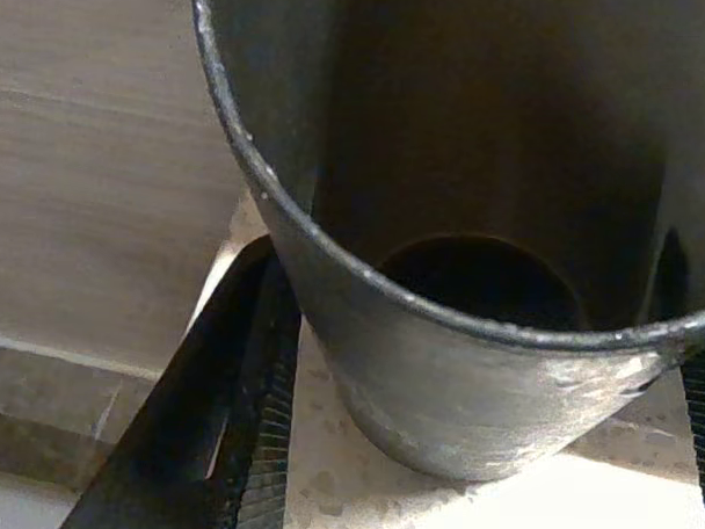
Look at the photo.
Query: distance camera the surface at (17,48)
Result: 203 millimetres.
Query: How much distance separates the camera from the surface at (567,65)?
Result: 97 millimetres.
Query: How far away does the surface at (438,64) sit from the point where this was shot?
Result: 104 millimetres.
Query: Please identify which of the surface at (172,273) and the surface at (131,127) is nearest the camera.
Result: The surface at (131,127).
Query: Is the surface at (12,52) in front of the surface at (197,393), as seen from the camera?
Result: Nope.
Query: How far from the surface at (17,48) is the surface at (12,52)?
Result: 3 millimetres.
